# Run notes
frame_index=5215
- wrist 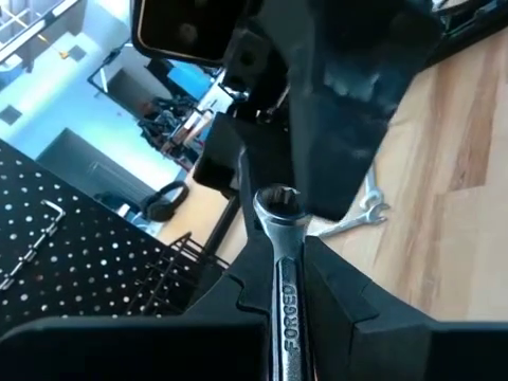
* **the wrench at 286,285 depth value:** 0.09 m
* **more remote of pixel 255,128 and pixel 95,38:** pixel 95,38
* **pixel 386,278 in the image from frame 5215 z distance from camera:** 0.29 m
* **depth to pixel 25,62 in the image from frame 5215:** 3.96 m
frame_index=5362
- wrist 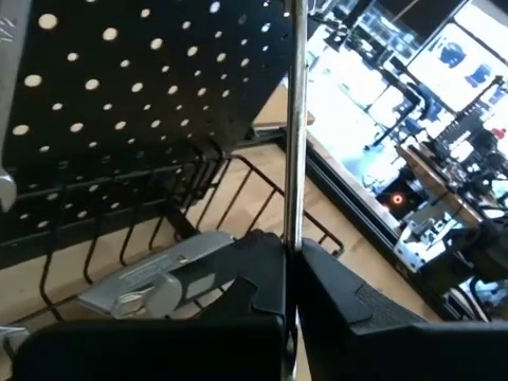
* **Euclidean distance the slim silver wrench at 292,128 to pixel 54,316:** 0.21 m
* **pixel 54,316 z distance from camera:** 0.22 m
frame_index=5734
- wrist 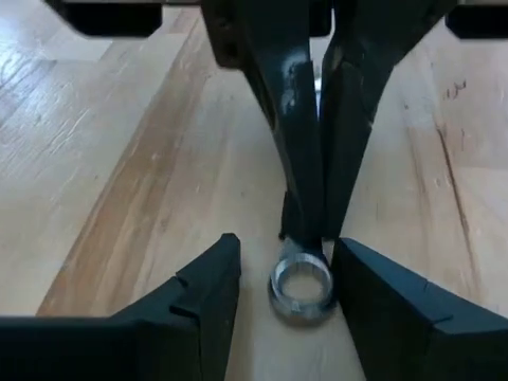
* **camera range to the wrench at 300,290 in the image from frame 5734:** 0.11 m
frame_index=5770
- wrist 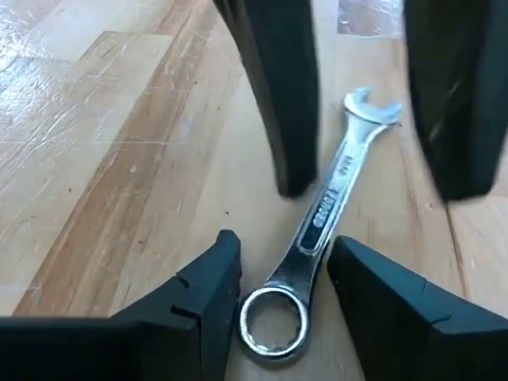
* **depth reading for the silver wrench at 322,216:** 0.11 m
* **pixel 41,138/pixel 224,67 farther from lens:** pixel 224,67
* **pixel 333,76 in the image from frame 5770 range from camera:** 0.16 m
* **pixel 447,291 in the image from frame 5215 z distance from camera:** 0.24 m
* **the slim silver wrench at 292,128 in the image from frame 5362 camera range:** 0.10 m
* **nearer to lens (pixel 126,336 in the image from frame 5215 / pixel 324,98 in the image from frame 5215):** pixel 126,336 in the image from frame 5215
